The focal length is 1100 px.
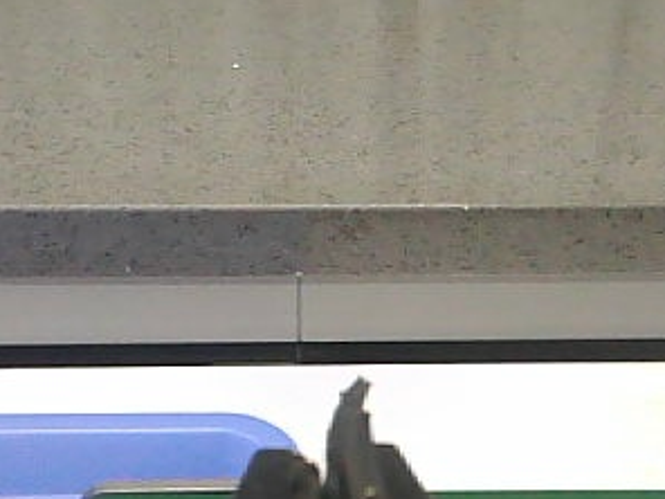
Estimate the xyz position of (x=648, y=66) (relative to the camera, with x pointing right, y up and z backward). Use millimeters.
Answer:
(202, 117, -713)

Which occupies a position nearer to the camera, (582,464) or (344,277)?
(582,464)

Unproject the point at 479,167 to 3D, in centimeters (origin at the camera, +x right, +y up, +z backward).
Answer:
(7.7, 4.3, -57.8)

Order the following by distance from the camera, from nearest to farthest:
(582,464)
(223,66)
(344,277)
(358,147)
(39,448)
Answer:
(39,448), (582,464), (344,277), (358,147), (223,66)

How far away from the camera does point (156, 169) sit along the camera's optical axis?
0.569 metres

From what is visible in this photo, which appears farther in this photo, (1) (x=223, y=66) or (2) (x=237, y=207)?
(1) (x=223, y=66)

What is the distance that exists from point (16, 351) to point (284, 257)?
15.4cm

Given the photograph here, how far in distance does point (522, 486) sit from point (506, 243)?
11.9 centimetres

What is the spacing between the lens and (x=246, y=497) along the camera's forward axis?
4.01 inches

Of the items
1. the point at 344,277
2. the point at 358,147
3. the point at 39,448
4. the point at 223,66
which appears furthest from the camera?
the point at 223,66

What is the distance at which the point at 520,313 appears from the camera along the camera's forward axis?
1.900 feet

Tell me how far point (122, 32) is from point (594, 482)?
1.458 ft

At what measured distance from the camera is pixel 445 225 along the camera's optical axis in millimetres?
541

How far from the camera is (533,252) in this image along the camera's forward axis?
0.550 m

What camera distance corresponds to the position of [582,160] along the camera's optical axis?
0.585 m

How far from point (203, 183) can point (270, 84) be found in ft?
0.463

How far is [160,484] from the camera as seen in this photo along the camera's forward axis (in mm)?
392

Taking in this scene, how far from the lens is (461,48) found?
74.1 cm

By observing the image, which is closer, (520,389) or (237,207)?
(237,207)

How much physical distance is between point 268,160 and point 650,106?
0.770 ft

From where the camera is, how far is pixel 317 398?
1.822 feet

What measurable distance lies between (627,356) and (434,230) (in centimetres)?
13.9

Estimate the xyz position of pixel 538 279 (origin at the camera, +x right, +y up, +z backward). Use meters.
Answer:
(0.105, -0.016, -0.563)
